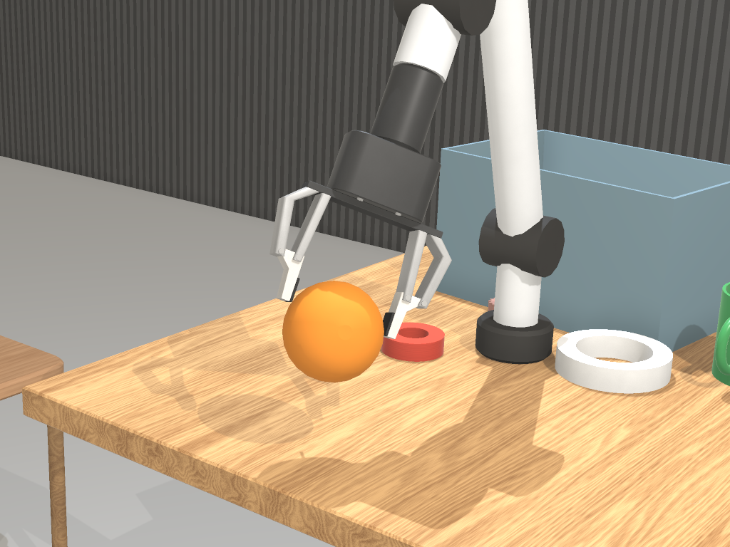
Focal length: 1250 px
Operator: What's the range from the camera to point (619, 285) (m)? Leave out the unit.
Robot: 1.30
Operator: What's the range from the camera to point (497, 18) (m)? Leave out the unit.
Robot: 1.11
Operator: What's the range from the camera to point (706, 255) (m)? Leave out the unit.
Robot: 1.31
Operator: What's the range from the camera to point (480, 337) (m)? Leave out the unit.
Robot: 1.27
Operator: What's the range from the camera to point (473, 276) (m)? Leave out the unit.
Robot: 1.43
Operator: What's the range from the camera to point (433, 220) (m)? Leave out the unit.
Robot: 4.49
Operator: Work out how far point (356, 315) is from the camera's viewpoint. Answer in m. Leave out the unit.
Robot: 0.98
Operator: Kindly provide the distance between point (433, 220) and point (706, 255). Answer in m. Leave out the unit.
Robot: 3.19
